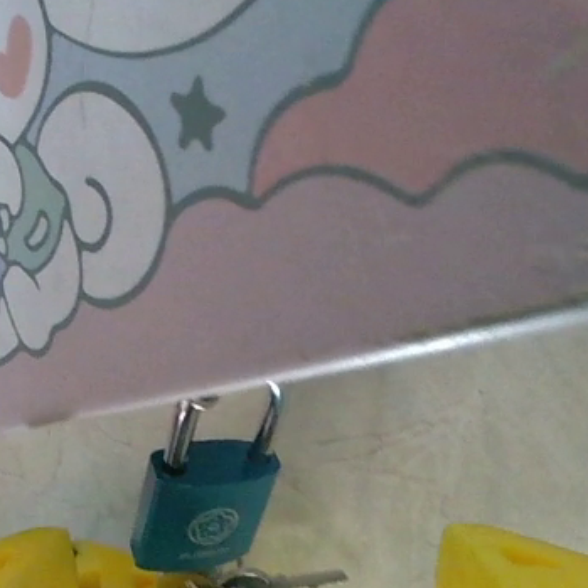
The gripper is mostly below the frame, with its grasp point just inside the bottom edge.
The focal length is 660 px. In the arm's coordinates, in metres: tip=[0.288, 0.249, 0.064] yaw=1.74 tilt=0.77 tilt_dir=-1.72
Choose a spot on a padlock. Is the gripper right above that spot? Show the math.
Padlock: at (208, 489)
Spot straight below the gripper: (436, 438)
Offset right in the picture ≈ -0.025 m
Offset up in the picture ≈ -0.004 m
Picture right, in the arm's axes = (cos(yaw), sin(yaw)) = (cos(1.74), sin(1.74)) = (-0.168, 0.986)
Picture up, in the arm's axes = (-sin(yaw), cos(yaw)) = (-0.986, -0.168)
Move = offset right * picture right + offset up * picture up = -0.025 * (-0.168, 0.986) + (-0.004) * (-0.986, -0.168) = (0.008, -0.024) m
Goal = tip + move = (0.288, 0.249) + (0.008, -0.024) = (0.296, 0.225) m
Length of the move = sqrt(0.008^2 + (-0.024)^2) = 0.025 m
Lined up (within 0.02 m)? 0.025 >= 0.02, so no
